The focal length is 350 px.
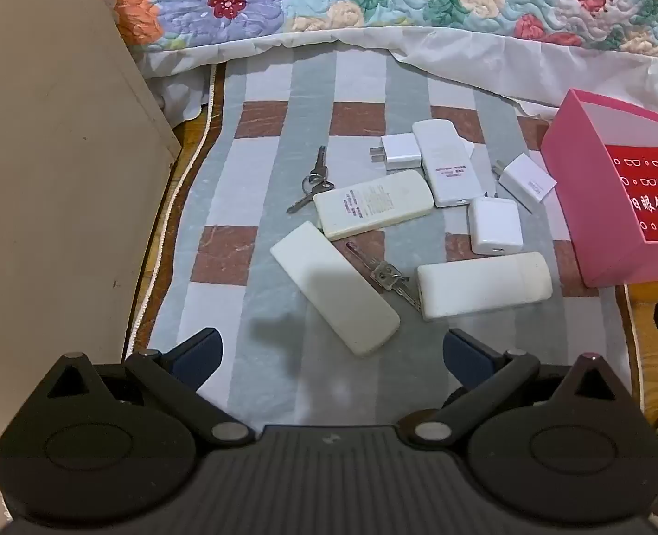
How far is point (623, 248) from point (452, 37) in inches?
13.42

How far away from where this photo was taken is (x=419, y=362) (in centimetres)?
29.8

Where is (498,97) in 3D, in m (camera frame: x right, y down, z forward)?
(0.253, -0.248, 0.424)

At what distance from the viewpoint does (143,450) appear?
0.168 ft

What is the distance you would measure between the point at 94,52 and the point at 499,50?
19.26 inches

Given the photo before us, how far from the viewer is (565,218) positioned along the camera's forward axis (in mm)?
343

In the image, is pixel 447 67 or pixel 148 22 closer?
pixel 148 22

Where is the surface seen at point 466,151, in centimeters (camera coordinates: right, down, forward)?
(15.9, -13.2, 36.1)

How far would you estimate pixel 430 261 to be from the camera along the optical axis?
33.6 cm

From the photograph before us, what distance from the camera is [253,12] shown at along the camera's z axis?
1.118ft

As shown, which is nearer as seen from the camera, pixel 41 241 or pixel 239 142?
pixel 41 241

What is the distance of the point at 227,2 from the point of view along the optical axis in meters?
0.319

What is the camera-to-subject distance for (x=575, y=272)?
31.5cm

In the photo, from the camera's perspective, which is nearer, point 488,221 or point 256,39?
point 488,221

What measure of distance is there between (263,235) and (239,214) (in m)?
0.042

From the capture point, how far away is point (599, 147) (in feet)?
0.835

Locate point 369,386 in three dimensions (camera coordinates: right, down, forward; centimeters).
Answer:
(3.6, 10.6, 29.3)

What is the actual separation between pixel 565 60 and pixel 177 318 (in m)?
0.595

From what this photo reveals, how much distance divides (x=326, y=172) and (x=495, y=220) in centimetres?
19.6

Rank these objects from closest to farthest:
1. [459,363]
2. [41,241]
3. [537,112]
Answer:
[459,363], [41,241], [537,112]

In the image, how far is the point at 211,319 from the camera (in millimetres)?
332

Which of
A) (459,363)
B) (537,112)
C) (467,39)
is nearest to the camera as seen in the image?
(459,363)
